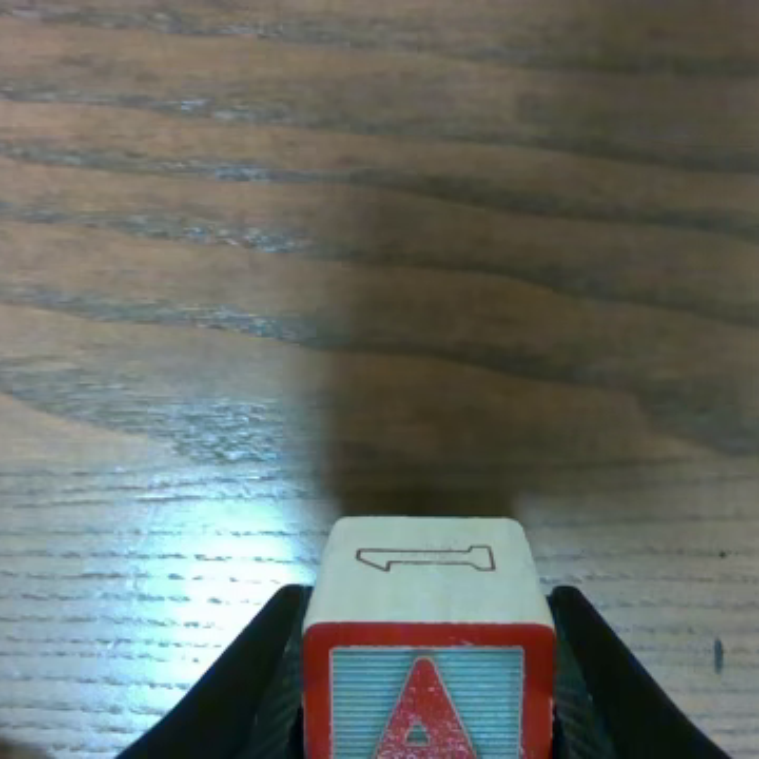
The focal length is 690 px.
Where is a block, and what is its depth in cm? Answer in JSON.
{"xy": [429, 620], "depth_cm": 7.9}
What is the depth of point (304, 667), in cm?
7.9
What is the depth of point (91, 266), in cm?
11.3
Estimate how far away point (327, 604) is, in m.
0.083
